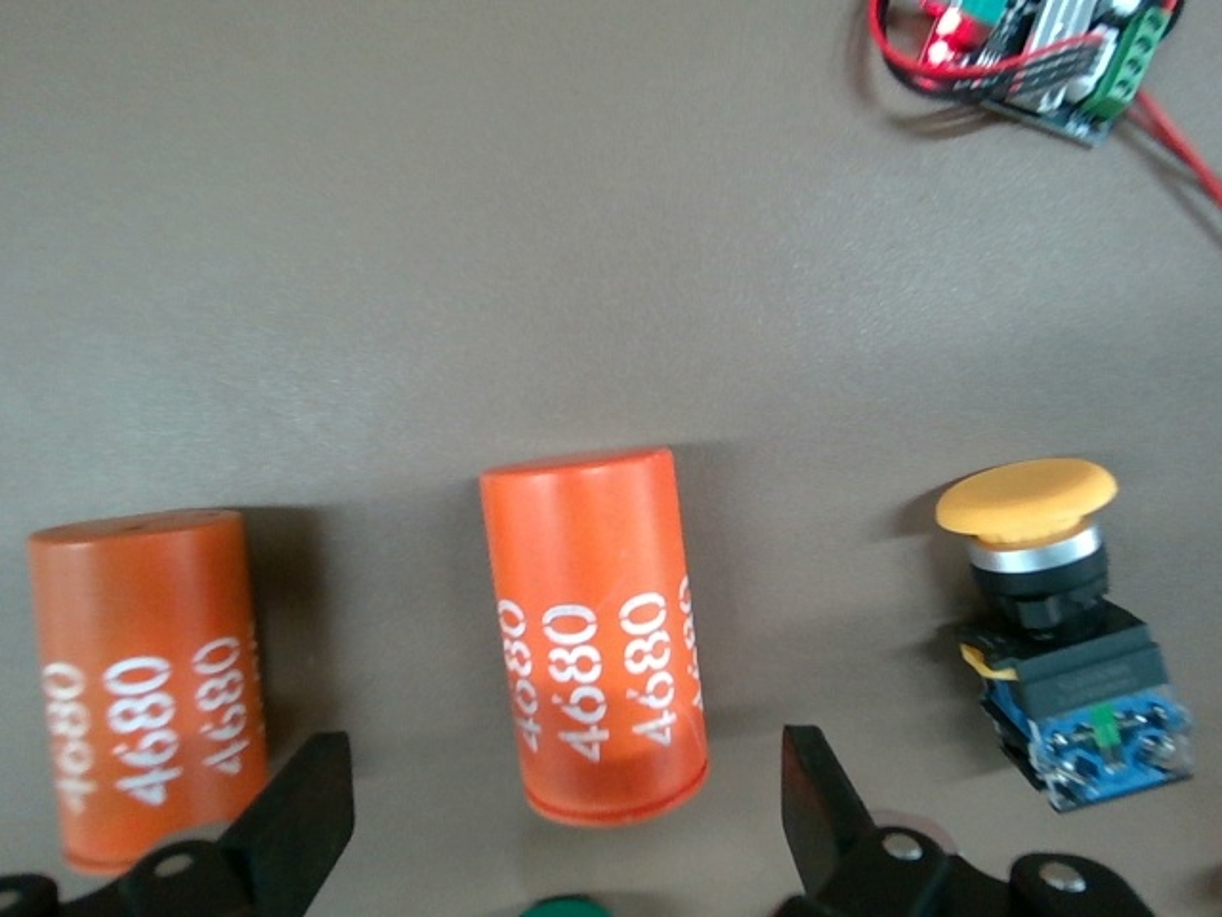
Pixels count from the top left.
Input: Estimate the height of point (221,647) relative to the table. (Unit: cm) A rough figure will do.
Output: 3cm
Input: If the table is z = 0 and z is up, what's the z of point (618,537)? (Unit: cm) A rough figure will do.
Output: 4cm
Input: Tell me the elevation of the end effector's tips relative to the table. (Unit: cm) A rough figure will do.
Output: 4cm
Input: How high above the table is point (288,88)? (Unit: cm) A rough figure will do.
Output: 0cm
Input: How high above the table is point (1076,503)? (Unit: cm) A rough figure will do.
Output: 3cm
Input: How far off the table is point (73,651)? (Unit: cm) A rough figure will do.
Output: 4cm
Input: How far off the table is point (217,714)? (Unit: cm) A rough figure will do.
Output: 3cm
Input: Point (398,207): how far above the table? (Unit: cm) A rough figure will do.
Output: 0cm
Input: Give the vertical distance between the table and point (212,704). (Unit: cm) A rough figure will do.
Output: 3cm
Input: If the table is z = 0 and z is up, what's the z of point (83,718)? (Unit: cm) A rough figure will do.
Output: 4cm
